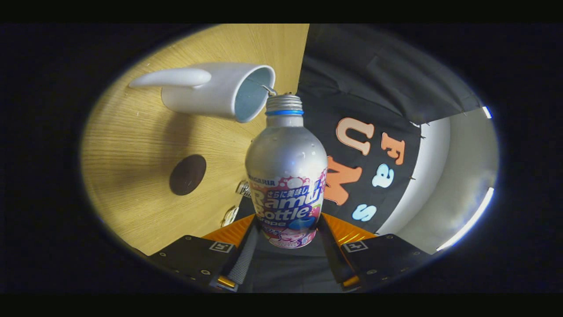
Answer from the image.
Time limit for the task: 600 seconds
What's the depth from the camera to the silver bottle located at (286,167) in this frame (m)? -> Approx. 0.084 meters.
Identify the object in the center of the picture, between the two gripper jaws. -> It is a silver drink bottle with a printed label.
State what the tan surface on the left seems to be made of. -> Light-colored wood
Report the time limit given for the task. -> 600 seconds
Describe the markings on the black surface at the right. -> It has large colored letters on it, some orange or pinkish and some light blue.
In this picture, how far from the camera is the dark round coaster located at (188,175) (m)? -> Approx. 0.208 meters.
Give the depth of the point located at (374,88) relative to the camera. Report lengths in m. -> Approx. 0.571 meters.
